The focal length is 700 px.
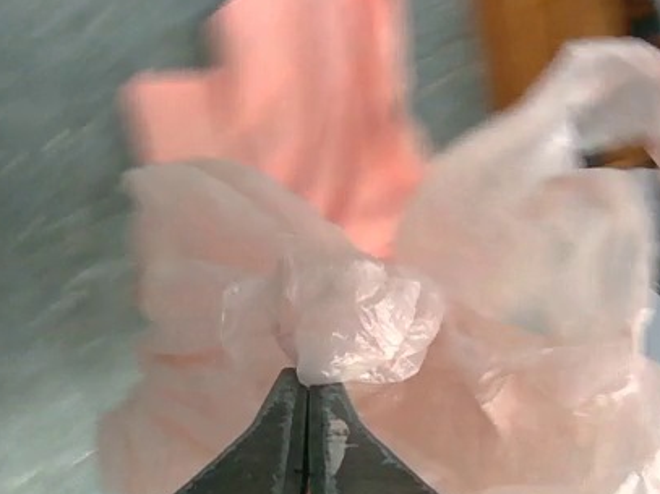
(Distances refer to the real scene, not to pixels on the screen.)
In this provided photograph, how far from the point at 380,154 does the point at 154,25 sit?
17.5 cm

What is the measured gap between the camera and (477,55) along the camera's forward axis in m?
0.641

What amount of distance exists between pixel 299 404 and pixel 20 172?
0.962ft

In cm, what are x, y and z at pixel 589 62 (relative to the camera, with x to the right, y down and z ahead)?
(10.6, -7.5, 29.3)

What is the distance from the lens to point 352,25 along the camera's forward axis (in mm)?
510

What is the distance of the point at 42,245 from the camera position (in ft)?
1.195

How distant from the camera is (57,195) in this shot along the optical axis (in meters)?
0.373

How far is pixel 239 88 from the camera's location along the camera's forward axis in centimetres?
43.6

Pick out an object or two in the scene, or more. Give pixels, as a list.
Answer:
- bag [464,342]

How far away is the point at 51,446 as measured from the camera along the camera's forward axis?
0.354m

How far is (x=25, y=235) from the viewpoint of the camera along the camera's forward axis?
1.178ft

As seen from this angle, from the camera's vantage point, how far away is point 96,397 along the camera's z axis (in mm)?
373

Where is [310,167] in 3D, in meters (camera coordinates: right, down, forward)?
(-0.013, -0.050, 0.456)

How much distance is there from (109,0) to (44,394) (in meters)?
0.223

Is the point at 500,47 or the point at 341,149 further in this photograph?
the point at 500,47

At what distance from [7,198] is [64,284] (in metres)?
0.052

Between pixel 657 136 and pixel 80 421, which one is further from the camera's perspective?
pixel 80 421

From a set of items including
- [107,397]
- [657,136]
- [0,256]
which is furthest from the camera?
[107,397]
